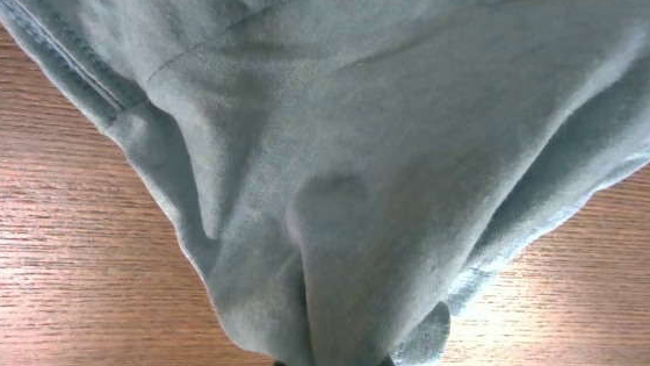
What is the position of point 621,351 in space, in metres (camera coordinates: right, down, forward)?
(0.145, 0.082, 0.176)

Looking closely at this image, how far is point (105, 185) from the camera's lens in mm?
124

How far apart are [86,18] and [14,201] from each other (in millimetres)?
66

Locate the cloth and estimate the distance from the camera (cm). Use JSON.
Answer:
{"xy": [406, 187], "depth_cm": 11.0}

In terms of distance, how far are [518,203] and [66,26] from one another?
0.146m

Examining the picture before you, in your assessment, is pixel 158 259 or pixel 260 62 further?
pixel 158 259

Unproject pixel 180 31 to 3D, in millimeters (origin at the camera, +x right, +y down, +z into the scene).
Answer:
(-39, -40, 102)

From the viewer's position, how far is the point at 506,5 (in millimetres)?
106

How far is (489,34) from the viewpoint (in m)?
0.107

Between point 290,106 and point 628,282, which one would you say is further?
point 628,282

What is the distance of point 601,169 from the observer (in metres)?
0.124

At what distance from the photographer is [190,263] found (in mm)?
138

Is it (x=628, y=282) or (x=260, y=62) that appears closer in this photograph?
(x=260, y=62)

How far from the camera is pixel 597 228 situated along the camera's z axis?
148 mm

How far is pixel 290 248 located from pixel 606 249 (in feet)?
0.440

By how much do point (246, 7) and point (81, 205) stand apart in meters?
0.084

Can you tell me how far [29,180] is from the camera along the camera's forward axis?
122mm

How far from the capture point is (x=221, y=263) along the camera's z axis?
0.405 ft
